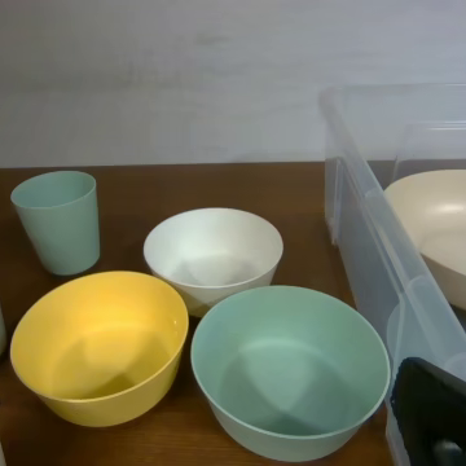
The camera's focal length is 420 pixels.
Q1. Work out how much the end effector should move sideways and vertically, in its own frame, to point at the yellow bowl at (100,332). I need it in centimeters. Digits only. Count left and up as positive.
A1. (+7.3, -13.2)

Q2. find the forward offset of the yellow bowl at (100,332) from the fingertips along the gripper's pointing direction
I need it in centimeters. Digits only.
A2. 17.9

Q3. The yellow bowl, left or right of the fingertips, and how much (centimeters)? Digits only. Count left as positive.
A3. +7.3

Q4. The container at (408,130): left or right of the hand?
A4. right

